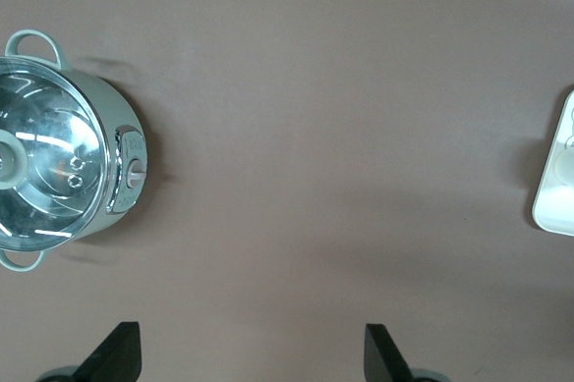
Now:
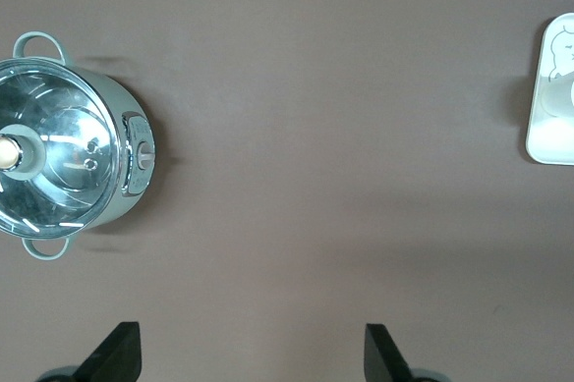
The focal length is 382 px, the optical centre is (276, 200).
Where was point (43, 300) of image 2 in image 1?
[12, 303]
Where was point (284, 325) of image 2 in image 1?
[260, 359]
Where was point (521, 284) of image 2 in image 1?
[507, 348]
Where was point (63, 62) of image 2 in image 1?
[57, 64]
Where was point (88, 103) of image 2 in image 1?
[80, 109]
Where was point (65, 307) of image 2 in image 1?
[34, 312]
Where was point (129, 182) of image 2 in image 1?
[116, 198]
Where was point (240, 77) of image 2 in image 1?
[246, 99]
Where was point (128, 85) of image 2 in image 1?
[127, 92]
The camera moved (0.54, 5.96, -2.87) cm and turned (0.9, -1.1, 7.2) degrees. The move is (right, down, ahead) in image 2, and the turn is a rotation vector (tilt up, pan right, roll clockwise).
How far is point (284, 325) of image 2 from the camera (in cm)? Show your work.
Match in image 1: (260, 359)
Lens distortion: small
Corrected for the turn = (260, 359) rotated by (-0.9, 1.1, -7.2) degrees = (288, 366)
Parallax in y = 366 - 325 = 41 px
Pixels from centre = 366 - 200 = 166 px
Depth = (focal length × move down - pixels from centre × move ahead) / parallax = (382 × 5.96 - 166 × (-2.87)) / 41 = (2276.72 - (-476.42)) / 41 = 2753.14 / 41 = 67.1 cm
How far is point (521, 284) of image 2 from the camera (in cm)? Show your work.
Match in image 1: (507, 348)
Lens distortion: small
Corrected for the turn = (507, 348) rotated by (-0.9, 1.1, -7.2) degrees = (536, 326)
Parallax in y = 326 - 284 = 42 px
Pixels from centre = 326 - 200 = 126 px
Depth = (focal length × move down - pixels from centre × move ahead) / parallax = (382 × 5.96 - 126 × (-2.87)) / 42 = (2276.72 - (-361.62)) / 42 = 2638.34 / 42 = 62.8 cm
